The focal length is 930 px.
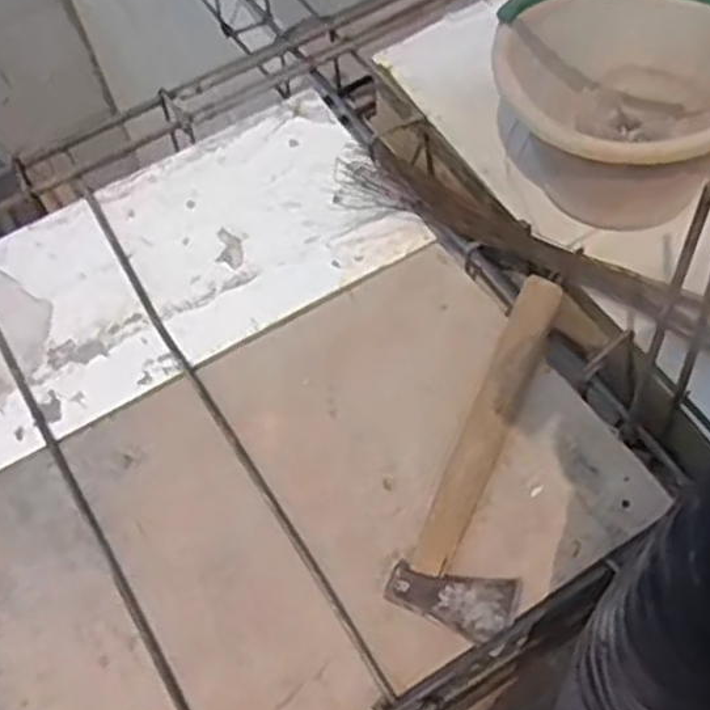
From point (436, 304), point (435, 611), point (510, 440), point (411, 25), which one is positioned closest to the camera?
point (435, 611)

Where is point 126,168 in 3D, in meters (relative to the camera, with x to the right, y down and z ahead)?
(-0.256, -0.210, 1.067)

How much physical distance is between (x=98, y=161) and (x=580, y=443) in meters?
0.628

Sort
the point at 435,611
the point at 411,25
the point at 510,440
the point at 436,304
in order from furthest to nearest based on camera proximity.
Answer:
the point at 411,25 > the point at 436,304 > the point at 510,440 > the point at 435,611

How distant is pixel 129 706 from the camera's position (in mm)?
686

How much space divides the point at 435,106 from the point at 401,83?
2.34 inches

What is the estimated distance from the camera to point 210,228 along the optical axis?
37.56 inches

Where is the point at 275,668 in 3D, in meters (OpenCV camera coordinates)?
(-0.059, 0.234, 0.686)

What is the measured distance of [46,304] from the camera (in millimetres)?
921

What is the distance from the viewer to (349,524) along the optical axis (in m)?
0.751

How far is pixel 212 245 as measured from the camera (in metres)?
0.940

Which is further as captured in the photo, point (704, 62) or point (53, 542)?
point (704, 62)

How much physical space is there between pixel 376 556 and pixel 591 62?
553 mm

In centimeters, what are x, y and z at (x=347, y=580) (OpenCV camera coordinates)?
(-0.5, 17.7, 72.0)

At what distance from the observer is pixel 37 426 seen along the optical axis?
84.0cm

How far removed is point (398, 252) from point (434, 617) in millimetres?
371

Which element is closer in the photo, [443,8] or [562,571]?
[562,571]

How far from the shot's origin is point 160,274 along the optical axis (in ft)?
3.033

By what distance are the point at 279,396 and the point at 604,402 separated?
0.930 feet

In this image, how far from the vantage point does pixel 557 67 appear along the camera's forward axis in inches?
36.43

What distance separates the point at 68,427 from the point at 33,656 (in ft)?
0.683

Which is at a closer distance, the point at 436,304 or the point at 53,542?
the point at 53,542

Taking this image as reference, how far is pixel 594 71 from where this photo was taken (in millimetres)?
951
